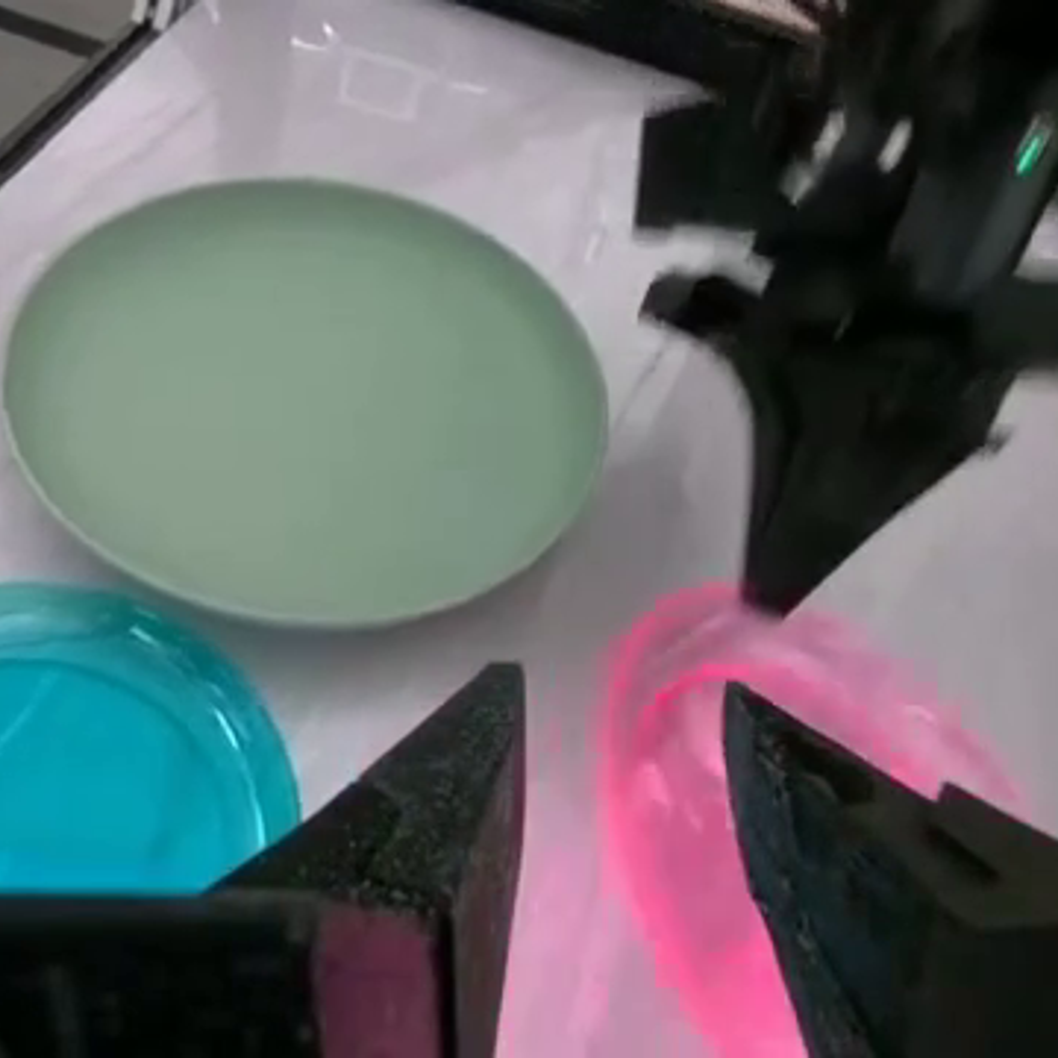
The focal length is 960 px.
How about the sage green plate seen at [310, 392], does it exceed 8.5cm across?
yes

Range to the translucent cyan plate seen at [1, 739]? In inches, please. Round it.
10in

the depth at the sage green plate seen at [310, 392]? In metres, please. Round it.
0.34m

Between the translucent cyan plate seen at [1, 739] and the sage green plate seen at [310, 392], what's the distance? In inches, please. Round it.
6in

